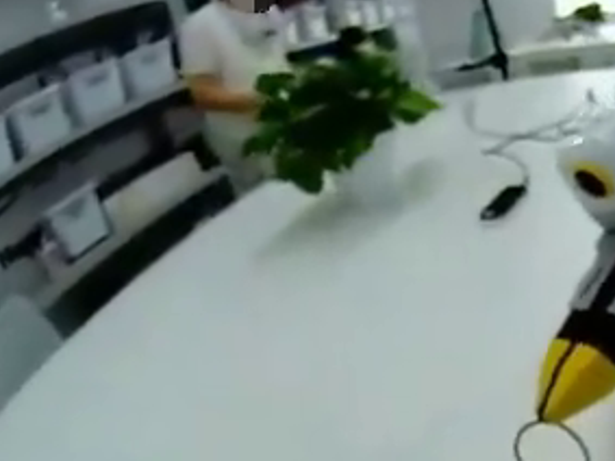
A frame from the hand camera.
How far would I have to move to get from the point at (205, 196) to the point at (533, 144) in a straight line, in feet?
Just about 7.5 feet.
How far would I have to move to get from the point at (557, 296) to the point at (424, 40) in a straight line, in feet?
Just about 15.8 feet.
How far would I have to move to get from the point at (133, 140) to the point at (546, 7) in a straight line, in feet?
Just about 13.9 feet.
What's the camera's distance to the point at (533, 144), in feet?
Estimated at 2.9 feet.
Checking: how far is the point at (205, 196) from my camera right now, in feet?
Close to 9.5 feet.
